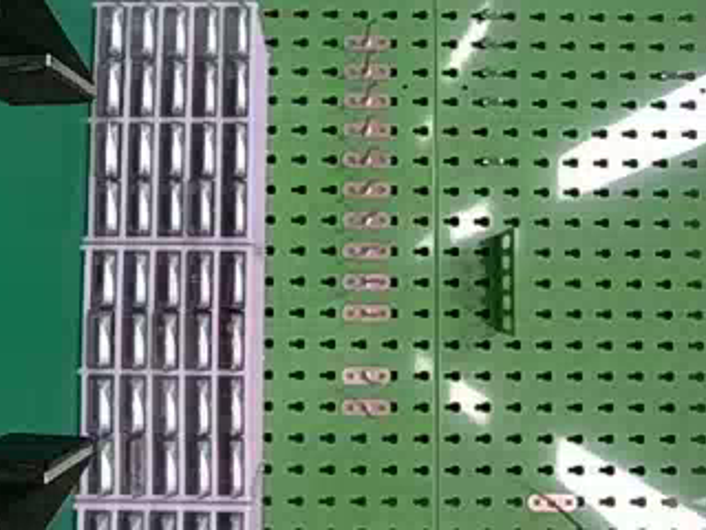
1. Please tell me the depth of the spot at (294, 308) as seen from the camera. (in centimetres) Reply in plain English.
Looking through the camera, the spot at (294, 308) is about 75.9 cm away.
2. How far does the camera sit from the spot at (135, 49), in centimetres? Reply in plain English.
From the viewpoint of this photo, the spot at (135, 49) is 61.5 cm away.
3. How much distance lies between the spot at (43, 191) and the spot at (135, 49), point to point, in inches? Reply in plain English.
The distance of the spot at (43, 191) from the spot at (135, 49) is about 9.3 in.
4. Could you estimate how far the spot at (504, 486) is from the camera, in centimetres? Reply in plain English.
The estimated depth of the spot at (504, 486) from the camera is 76.1 cm.
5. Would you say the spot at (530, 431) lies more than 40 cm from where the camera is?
Yes.
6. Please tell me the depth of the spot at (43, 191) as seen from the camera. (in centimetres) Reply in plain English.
The distance from the camera to the spot at (43, 191) is 51.4 cm.
